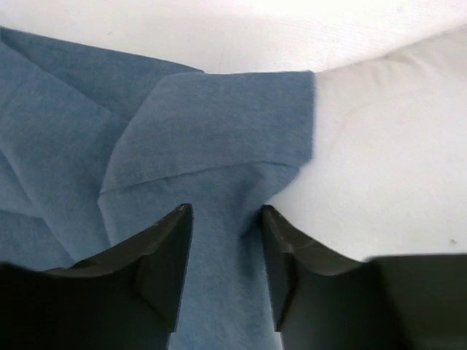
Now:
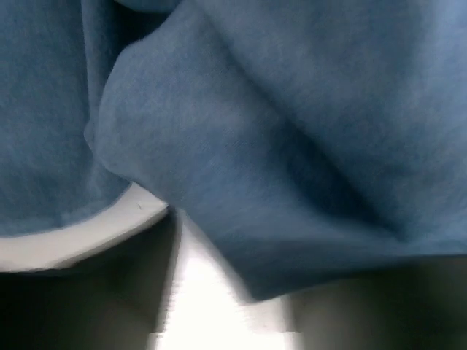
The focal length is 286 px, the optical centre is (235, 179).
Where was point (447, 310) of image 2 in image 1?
on the gripper
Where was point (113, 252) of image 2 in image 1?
on the gripper
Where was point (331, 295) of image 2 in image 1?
on the gripper
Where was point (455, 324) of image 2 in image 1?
on the gripper
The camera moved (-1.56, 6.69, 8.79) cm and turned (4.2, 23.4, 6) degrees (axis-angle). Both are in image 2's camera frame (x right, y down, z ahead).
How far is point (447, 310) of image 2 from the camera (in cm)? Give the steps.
Same point in image 1: it moves with the camera, so can't triangulate
Depth by eye ≈ 3.2 cm
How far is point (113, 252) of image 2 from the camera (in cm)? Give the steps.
Same point in image 1: it moves with the camera, so can't triangulate
Depth by eye ≈ 8.4 cm
